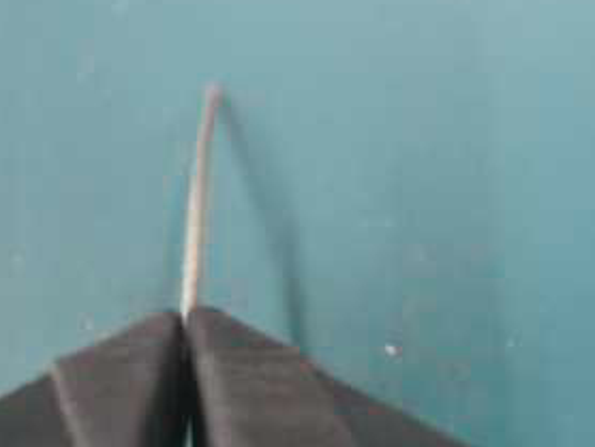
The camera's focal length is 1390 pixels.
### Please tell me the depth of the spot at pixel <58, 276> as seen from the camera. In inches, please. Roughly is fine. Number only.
8

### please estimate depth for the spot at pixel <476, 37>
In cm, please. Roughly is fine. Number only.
21

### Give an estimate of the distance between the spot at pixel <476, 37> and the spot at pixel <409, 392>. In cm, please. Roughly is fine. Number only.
6

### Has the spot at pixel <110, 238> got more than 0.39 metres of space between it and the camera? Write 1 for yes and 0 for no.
0

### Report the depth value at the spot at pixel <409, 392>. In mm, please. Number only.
196

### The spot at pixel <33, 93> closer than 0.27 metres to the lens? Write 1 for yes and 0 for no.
1

